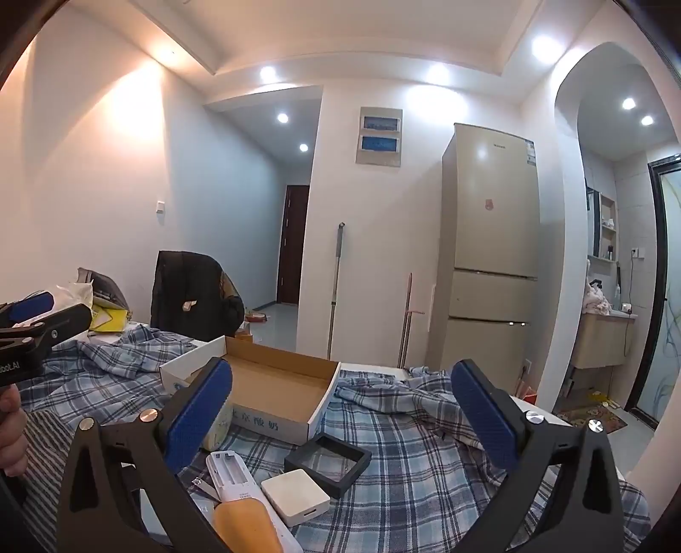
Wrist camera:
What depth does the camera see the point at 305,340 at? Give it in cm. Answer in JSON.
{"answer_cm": 188.4}

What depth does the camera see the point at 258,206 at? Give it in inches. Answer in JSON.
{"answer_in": 143.0}

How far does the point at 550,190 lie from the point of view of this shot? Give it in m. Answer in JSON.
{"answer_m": 1.254}

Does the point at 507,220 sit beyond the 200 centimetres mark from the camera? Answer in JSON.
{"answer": false}

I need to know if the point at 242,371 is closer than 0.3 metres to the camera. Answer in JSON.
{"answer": false}

